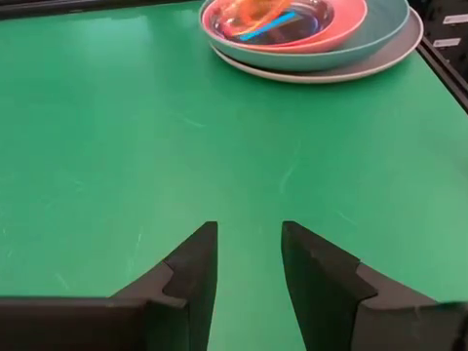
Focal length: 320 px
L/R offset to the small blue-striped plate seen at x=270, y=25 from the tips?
Right: 5.3 centimeters
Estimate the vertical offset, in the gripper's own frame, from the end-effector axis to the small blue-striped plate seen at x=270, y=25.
Up: 10.1 centimeters
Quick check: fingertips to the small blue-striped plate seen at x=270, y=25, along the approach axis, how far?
34.2 centimeters
